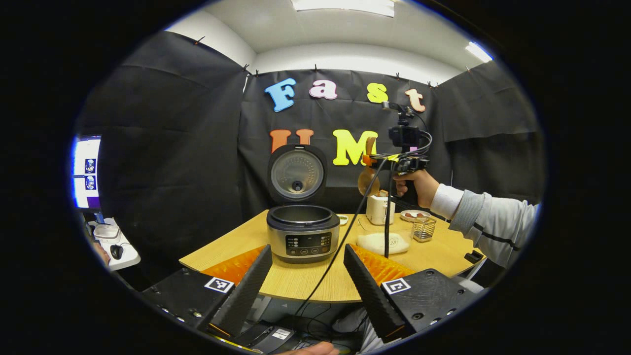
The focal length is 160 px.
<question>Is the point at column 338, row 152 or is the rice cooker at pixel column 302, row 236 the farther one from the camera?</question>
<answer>point at column 338, row 152</answer>
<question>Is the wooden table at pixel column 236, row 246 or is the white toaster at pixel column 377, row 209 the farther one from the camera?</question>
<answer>white toaster</answer>
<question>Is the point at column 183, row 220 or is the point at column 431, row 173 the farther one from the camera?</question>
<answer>point at column 431, row 173</answer>
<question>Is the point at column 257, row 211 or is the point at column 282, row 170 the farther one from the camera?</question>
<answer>point at column 257, row 211</answer>
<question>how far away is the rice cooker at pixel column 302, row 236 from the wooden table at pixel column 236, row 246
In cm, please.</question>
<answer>27</answer>
